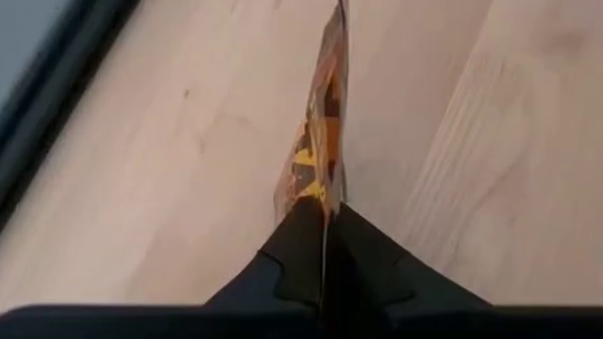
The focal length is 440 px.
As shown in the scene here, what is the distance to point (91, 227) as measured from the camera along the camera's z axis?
18.9cm

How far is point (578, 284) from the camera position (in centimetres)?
19.4

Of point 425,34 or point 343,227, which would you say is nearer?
point 343,227

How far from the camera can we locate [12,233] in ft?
0.613

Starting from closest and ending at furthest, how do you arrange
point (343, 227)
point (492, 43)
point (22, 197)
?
point (343, 227) < point (22, 197) < point (492, 43)

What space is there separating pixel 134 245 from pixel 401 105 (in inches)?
5.37

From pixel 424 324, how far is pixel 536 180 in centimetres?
17.8

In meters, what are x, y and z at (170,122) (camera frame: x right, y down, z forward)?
(-0.061, -0.022, 0.198)

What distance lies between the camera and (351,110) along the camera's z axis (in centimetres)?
20.2

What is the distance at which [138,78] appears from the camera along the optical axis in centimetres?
20.0

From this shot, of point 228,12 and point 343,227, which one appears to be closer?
point 343,227

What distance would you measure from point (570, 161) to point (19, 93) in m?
0.247

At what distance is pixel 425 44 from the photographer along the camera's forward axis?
0.685ft

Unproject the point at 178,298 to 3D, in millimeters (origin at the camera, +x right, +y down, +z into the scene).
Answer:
(-53, 55, 186)

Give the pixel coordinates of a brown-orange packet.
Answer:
(316, 131)

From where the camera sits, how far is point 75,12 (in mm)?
186

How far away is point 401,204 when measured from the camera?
0.644 ft

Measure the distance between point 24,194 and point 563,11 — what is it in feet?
0.883
